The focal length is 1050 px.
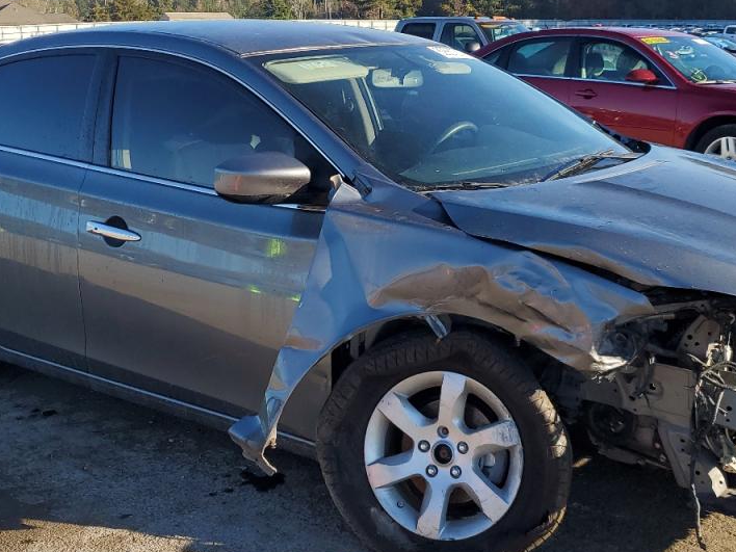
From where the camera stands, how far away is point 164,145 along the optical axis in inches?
167

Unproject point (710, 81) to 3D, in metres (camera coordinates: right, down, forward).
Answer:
(3.37, -1.91, 10.25)

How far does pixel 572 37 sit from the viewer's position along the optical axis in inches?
433

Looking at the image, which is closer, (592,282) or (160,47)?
(592,282)

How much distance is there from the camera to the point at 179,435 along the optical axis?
469 centimetres

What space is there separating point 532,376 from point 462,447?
13.4 inches

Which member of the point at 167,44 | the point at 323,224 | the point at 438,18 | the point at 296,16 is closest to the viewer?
the point at 323,224

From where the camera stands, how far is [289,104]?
3910 millimetres

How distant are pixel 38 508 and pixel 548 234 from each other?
2.23m

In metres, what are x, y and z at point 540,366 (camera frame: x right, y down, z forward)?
(0.55, 0.29, 3.37)

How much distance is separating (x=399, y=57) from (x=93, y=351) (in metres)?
1.80

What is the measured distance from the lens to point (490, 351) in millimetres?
3248

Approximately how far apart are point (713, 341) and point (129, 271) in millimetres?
2241

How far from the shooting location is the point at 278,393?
11.6 ft

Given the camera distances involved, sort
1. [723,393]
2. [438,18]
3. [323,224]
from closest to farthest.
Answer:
[723,393] → [323,224] → [438,18]

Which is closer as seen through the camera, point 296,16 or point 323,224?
point 323,224

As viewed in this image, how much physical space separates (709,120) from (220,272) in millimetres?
7320

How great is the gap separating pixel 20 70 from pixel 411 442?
2.71 meters

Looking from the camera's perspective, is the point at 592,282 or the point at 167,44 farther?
the point at 167,44

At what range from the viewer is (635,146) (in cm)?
470

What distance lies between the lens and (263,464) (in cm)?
368

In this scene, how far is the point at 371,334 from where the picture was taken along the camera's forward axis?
360 cm

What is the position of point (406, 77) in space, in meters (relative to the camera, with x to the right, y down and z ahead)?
(0.16, -0.83, 4.39)
